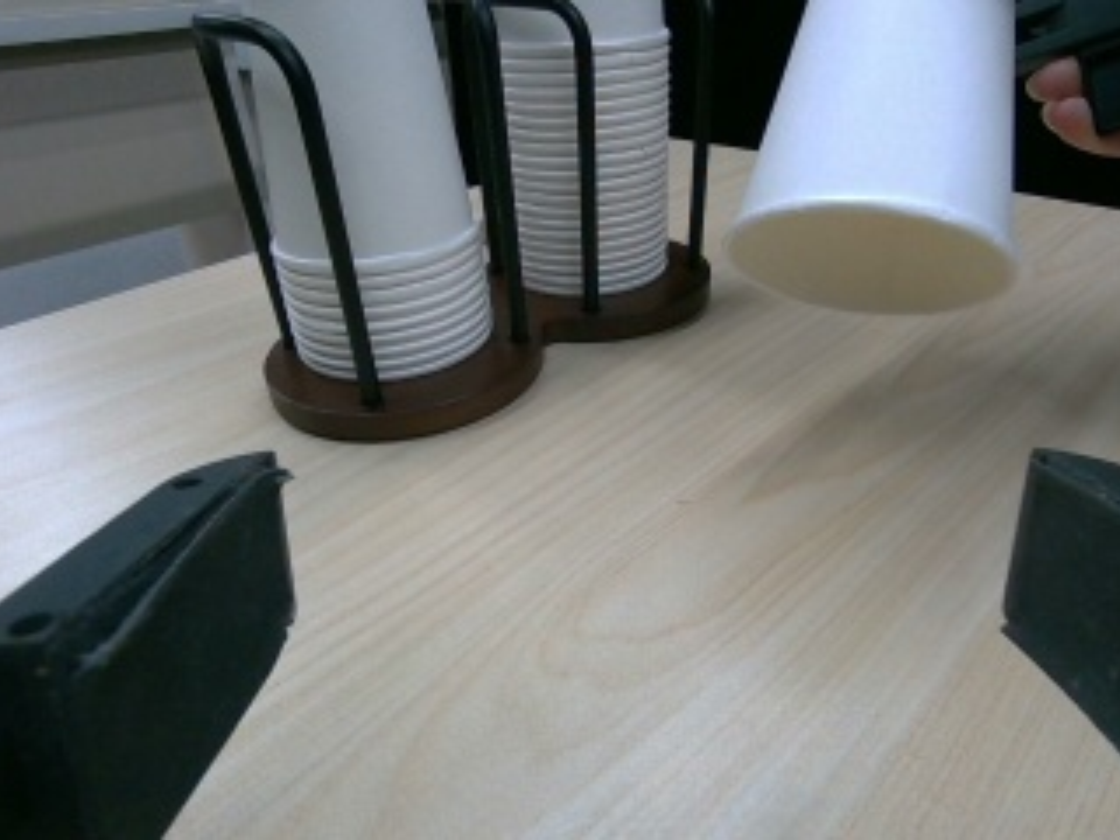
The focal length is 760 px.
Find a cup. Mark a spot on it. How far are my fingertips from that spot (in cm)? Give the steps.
Where the fingertips would meet: pixel (653, 471), depth ≈ 11.4 cm
Cup: pixel (890, 148), depth ≈ 18.1 cm
Forward = object depth - fingertip depth = 18.1 - 11.4 = 6.7 cm
Right of the fingertips ≈ 6.3 cm
Down from the fingertips ≈ -7.3 cm
Straight-line distance = sqrt(forward^2 + right^2 + down^2) = sqrt(6.7^2 + 6.3^2 + (-7.3)^2) = 11.7 cm
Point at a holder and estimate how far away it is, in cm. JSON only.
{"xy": [425, 386], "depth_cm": 26.6}
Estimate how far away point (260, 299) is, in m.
0.372
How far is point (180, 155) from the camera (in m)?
1.497
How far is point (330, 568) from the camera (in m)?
0.207
